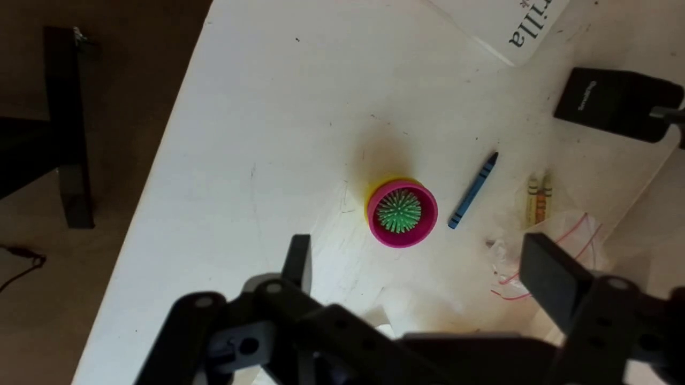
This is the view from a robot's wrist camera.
camera-to-blue crayon at (x=473, y=190) distance: 38 cm
camera-to-pink bowl at (x=428, y=215) distance: 34 cm
the blue crayon at (x=473, y=190) to the white counter at (x=257, y=133) dist: 21 cm
true distance the pink bowl at (x=428, y=215) to point (x=457, y=73): 13 cm
the black clamp at (x=615, y=104) distance from the green toy at (x=399, y=211): 19 cm
depth of the white counter at (x=257, y=133): 34 cm
